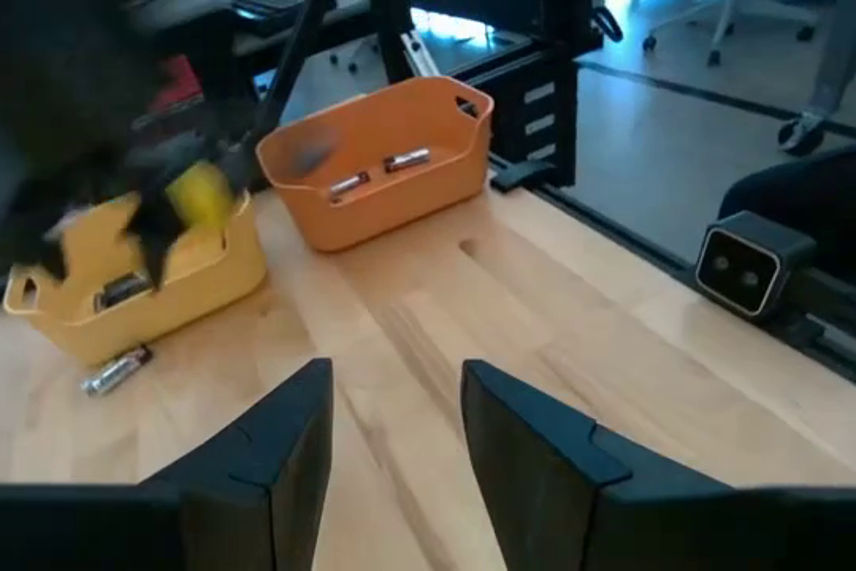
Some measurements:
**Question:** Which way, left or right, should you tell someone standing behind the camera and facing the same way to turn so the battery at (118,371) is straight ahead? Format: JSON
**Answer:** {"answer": "left"}

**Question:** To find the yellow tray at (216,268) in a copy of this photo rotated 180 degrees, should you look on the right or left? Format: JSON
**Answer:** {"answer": "right"}

